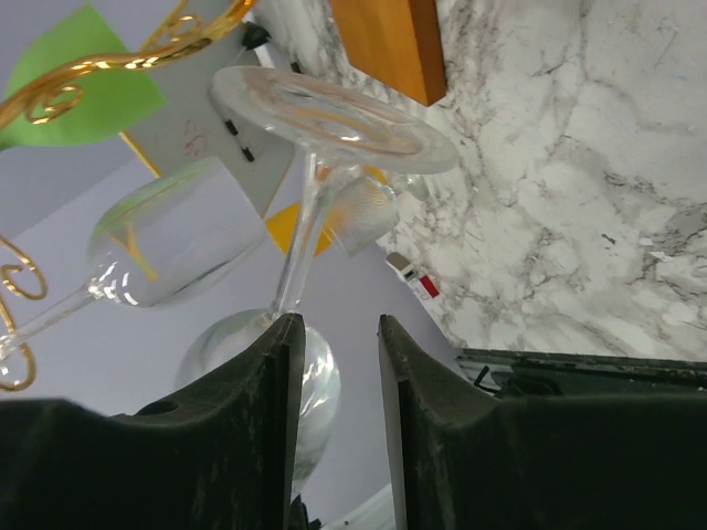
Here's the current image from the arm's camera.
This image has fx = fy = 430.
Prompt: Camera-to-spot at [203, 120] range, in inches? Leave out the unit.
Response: 24

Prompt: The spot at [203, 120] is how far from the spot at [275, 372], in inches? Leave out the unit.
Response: 23

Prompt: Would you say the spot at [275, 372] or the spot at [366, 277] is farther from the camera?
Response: spot at [366, 277]

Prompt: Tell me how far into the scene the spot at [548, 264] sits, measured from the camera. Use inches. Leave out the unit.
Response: 14

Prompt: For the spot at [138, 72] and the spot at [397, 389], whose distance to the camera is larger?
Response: spot at [138, 72]

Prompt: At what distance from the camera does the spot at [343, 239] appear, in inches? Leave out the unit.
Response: 19

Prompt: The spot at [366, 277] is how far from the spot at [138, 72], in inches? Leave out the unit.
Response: 25

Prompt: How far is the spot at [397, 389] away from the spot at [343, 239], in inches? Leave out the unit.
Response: 15

